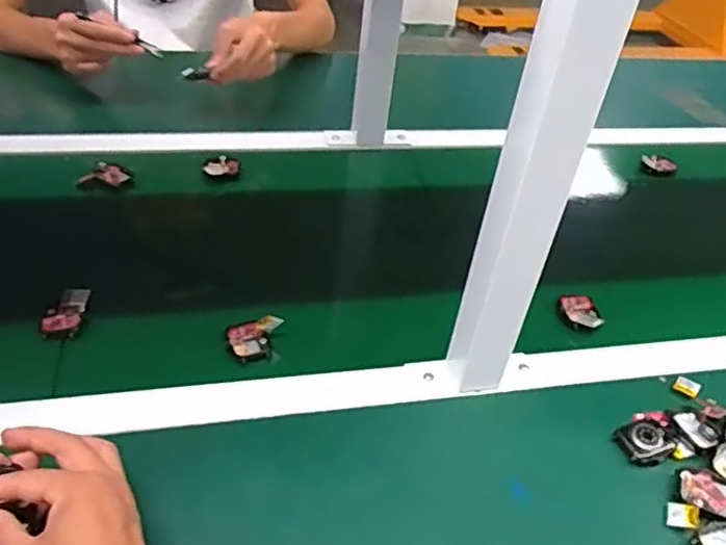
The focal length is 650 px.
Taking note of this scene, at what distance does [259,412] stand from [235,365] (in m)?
0.06

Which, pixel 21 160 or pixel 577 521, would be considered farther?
pixel 21 160

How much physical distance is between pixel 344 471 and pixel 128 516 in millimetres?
158

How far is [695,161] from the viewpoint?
3.046 ft

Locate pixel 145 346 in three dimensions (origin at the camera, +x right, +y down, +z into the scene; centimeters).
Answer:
(-19.4, 6.6, 58.3)

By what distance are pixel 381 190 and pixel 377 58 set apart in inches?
7.15

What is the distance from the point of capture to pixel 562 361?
2.033 ft

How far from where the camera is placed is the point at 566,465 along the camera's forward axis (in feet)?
1.72

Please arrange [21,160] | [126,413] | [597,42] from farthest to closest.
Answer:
[21,160] → [126,413] → [597,42]

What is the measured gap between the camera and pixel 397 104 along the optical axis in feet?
3.96

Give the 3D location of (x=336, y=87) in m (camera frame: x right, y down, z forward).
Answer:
(-0.045, -0.314, 1.114)

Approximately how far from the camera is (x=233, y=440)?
1.658ft

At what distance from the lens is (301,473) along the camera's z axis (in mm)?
483

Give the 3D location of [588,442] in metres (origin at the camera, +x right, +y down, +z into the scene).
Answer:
(0.187, 0.141, 0.544)

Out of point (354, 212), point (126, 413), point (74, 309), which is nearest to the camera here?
point (126, 413)

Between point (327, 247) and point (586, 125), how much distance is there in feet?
2.10

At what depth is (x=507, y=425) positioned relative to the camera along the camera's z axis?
1.783ft

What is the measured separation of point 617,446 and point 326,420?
0.24m

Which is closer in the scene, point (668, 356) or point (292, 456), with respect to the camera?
point (292, 456)

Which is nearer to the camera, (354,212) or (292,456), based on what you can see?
(292,456)

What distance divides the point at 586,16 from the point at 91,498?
39.8cm

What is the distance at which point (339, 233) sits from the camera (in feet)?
3.30

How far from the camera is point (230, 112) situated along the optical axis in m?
1.06
